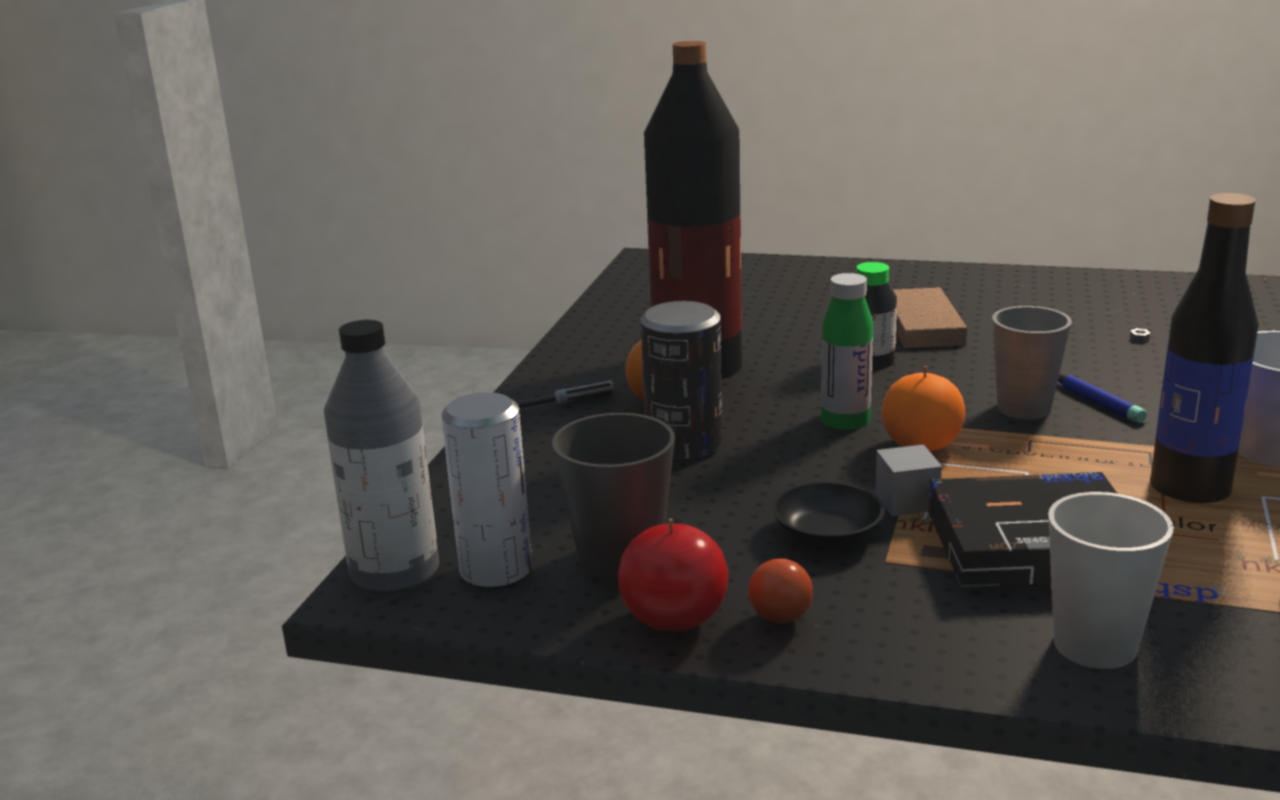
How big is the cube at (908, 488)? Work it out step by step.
Physical size ≈ 5.1 cm
Opposite edges: (908, 447), (908, 513)
Apparent size = 513 − 447 = 66 px
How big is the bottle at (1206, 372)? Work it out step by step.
Physical size ≈ 23.6 cm
Opposite edges: (1186, 501), (1235, 193)
Apparent size = √((1235 − 1186)² + (501 − 193)²) = 312 px
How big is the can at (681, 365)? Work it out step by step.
Physical size ≈ 13.3 cm
Opposite edges: (679, 301), (686, 460)
Apparent size = √((686 − 679)² + (460 − 301)²) = 159 px
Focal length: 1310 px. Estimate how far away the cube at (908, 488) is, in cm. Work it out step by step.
Distance = focal length × physical size / apparent size = 1310 × 5.1 / 66 = 101.2 cm
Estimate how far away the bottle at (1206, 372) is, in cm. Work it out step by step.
Distance = focal length × physical size / apparent size = 1310 × 23.6 / 312 = 99.1 cm
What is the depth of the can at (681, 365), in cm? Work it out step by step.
Distance = focal length × physical size / apparent size = 1310 × 13.3 / 159 = 109.6 cm
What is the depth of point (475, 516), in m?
0.904
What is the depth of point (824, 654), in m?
0.844
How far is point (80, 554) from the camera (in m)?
2.762
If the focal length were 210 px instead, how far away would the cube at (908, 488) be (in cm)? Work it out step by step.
Distance = focal length × physical size / apparent size = 210 × 5.1 / 66 = 16.2 cm
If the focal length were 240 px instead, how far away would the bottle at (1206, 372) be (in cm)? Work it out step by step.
Distance = focal length × physical size / apparent size = 240 × 23.6 / 312 = 18.2 cm
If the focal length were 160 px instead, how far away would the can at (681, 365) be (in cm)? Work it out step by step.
Distance = focal length × physical size / apparent size = 160 × 13.3 / 159 = 13.4 cm
